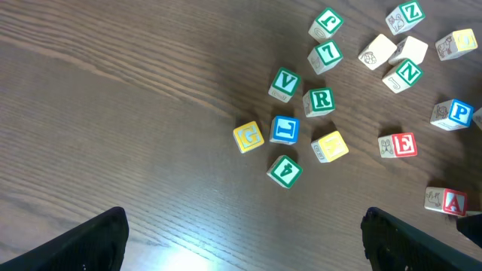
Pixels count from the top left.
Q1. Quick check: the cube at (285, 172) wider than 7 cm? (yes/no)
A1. No.

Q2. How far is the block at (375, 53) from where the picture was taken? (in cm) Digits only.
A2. 32.4

